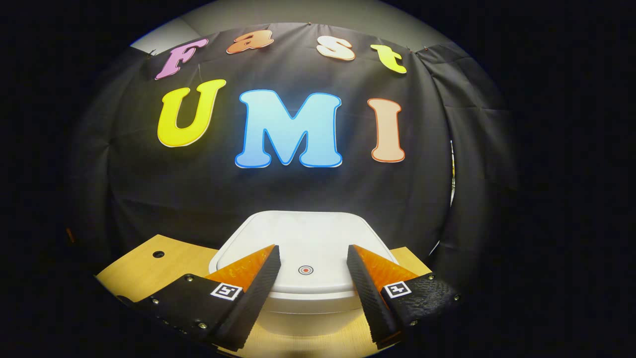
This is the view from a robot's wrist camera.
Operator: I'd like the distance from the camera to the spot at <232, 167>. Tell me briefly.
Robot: Maybe 43.2 centimeters.
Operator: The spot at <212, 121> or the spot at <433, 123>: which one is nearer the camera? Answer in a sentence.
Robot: The spot at <212, 121> is in front.
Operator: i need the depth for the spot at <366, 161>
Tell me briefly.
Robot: About 53.3 centimeters.
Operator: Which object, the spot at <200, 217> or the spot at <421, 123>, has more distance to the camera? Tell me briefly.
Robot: The spot at <421, 123>, by depth.
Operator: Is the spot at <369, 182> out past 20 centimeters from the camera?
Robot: yep
